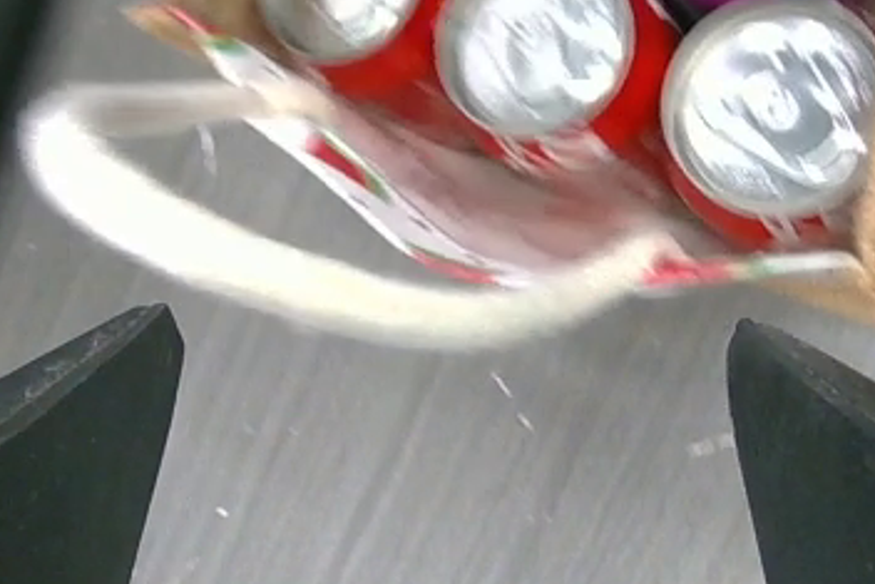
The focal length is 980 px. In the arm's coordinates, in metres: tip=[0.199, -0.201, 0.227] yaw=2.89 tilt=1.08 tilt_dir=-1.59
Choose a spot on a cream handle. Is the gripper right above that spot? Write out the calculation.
Cream handle: at (242, 257)
Where the gripper would land: (698, 357)
Error right in the image ≈ -0.019 m
Error up in the image ≈ 0.010 m
Image right, in the arm's axes = (cos(yaw), sin(yaw)) = (cos(2.89), sin(2.89)) = (-0.969, 0.249)
Image up, in the arm's axes = (-sin(yaw), cos(yaw)) = (-0.249, -0.969)
Move = error right · image right + error up · image up = -0.019 · (-0.969, 0.249) + 0.010 · (-0.249, -0.969) = (0.016, -0.014) m
Goal = tip + move = (0.199, -0.201) + (0.016, -0.014) = (0.215, -0.215) m
Length of the move = √(0.016² + (-0.014)²) = 0.021 m
Lined up (within 0.02 m)? 0.021 ≥ 0.02, so no
